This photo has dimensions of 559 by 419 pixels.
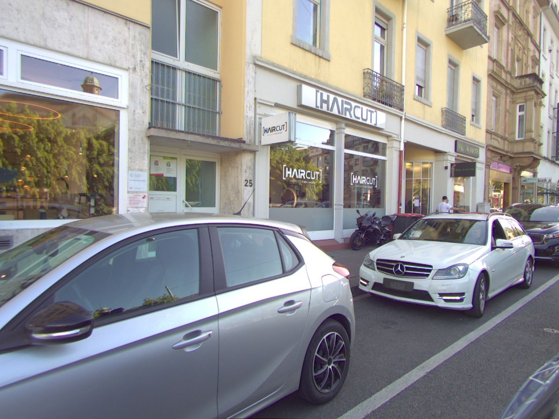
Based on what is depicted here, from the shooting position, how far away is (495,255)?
5459 millimetres

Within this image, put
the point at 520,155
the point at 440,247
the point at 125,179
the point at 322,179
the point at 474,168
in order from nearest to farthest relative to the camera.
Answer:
the point at 440,247 → the point at 125,179 → the point at 322,179 → the point at 474,168 → the point at 520,155

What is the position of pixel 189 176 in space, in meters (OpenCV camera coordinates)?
(-2.48, -0.87, 9.39)

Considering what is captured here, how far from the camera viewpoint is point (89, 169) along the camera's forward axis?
7.81 meters

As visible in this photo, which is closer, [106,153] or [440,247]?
[440,247]

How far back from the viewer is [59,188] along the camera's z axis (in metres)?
10.1

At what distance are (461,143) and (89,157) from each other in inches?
601

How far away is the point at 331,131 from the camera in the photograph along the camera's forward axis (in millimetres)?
10367

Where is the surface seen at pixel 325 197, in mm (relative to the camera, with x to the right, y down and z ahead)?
(1319, -337, 10115)

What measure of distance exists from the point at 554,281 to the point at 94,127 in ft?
33.9

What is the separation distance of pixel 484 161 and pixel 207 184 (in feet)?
51.7

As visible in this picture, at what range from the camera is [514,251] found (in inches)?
237

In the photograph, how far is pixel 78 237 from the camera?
6.09 feet

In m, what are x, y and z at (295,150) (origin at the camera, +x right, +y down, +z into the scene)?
(0.73, -2.66, 16.26)

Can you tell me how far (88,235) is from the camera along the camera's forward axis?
1.87 metres

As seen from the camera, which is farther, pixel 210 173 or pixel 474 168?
pixel 474 168

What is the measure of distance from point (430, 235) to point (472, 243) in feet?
5.43

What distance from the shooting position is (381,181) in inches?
491

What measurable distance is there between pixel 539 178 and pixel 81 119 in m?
25.8

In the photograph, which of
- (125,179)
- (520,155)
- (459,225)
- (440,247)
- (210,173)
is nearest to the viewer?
(440,247)

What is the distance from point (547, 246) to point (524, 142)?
15.7m

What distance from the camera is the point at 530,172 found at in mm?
24778

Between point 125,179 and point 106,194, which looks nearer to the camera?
point 125,179
